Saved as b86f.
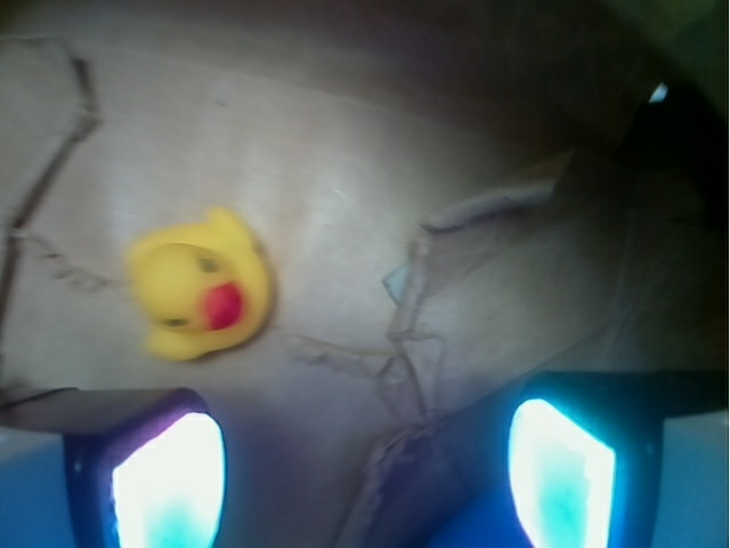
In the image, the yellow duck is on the left.
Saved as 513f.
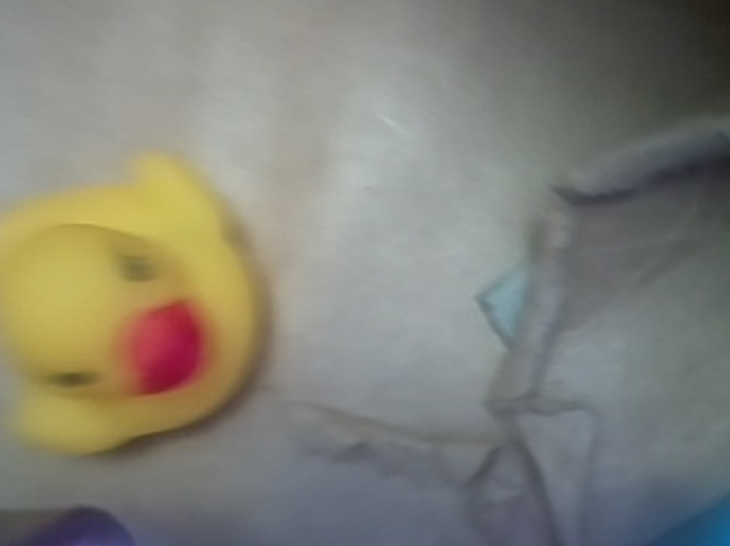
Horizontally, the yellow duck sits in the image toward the left.
